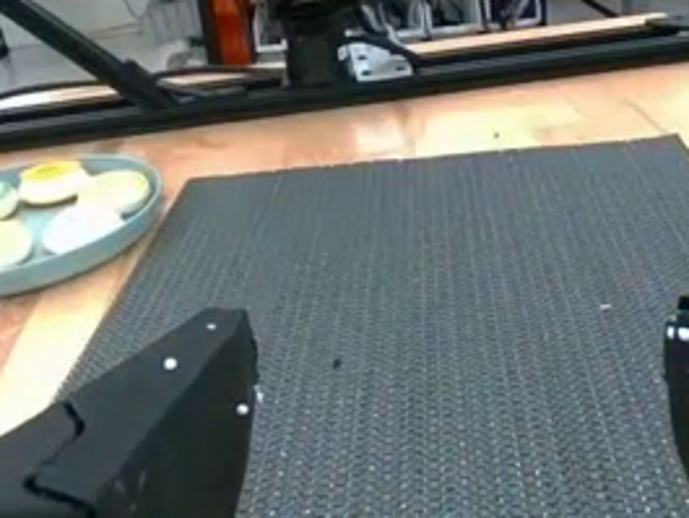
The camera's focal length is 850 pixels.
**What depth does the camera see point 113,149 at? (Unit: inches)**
Approximately 27.7 in

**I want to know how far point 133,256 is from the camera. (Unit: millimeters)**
Approximately 528 mm

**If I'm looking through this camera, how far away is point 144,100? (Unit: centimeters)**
Approximately 73.0 cm

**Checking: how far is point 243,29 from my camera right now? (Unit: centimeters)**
Approximately 248.8 cm

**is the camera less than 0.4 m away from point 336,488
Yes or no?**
Yes

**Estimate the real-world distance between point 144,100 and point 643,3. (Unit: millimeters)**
Approximately 2244 mm

